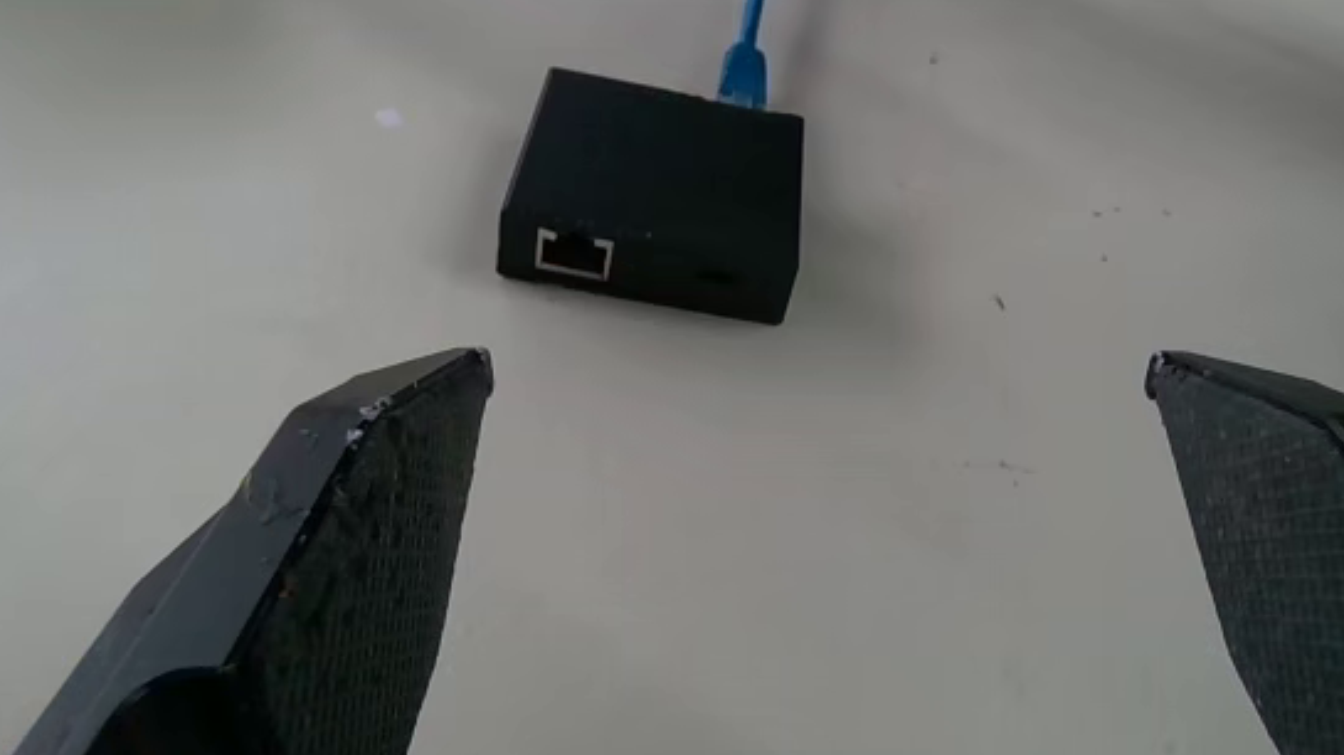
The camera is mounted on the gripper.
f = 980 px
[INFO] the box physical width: 2.1 inches.
